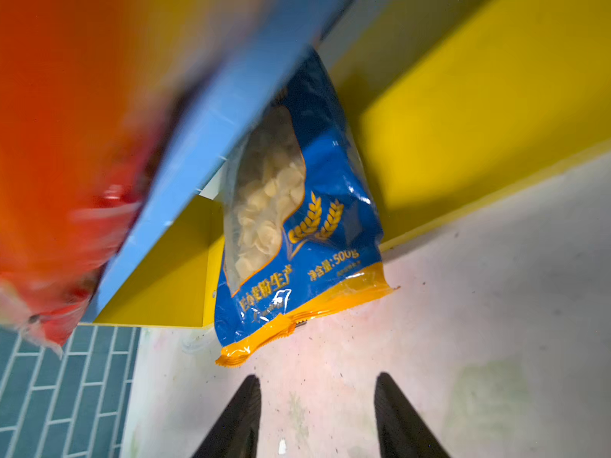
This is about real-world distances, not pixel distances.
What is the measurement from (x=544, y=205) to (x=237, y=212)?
0.668 feet

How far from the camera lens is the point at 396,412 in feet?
0.224

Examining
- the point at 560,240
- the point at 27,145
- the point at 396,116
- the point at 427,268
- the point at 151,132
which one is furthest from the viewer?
the point at 396,116

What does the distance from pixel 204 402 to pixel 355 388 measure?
251 mm

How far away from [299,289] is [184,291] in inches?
10.38

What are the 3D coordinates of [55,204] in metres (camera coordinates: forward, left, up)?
(0.095, 0.088, 0.008)

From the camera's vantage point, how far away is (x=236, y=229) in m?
0.221

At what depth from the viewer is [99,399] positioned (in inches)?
23.65

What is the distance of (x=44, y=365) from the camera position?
0.567 metres

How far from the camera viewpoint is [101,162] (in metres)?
0.091

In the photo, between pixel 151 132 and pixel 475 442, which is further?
pixel 475 442

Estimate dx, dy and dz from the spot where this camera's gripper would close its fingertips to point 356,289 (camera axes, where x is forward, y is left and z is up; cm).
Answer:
(4.6, -2.6, 2.3)

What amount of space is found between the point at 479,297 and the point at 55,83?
183 millimetres

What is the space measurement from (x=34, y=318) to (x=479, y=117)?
31.3 cm

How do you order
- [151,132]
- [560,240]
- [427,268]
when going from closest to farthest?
[151,132]
[560,240]
[427,268]

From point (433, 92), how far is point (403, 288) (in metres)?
0.126

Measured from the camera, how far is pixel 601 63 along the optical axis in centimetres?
11.6

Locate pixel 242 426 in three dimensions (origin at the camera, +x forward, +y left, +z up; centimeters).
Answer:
(8.0, 2.0, -5.8)

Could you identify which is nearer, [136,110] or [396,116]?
[136,110]

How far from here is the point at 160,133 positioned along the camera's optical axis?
0.323 feet

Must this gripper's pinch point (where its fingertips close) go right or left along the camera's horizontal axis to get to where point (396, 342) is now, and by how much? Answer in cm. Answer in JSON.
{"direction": "right", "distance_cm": 5.7}

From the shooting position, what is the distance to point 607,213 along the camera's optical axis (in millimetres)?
109

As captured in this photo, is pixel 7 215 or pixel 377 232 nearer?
pixel 7 215

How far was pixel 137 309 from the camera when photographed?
1.024 ft

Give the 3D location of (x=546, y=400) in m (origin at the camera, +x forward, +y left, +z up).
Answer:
(0.108, -0.107, -0.071)

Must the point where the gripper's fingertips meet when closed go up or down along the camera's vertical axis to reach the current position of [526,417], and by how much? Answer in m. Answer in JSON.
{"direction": "down", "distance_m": 0.026}

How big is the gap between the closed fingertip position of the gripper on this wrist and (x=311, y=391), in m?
0.134
